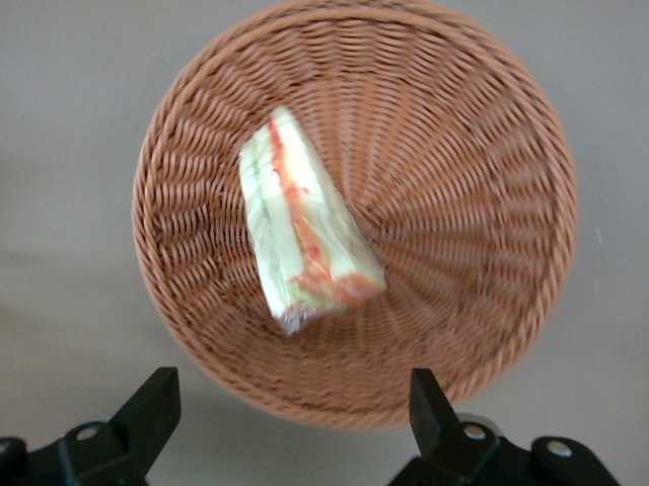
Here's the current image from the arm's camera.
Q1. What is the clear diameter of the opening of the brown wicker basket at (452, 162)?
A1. 10.8 in

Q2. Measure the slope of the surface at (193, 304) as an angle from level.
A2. 62 degrees

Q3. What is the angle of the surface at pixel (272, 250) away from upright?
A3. 38 degrees

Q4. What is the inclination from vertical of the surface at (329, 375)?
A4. 29 degrees

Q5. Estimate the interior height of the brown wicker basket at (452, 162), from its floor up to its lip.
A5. 2.0 in

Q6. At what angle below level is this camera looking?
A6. 77 degrees

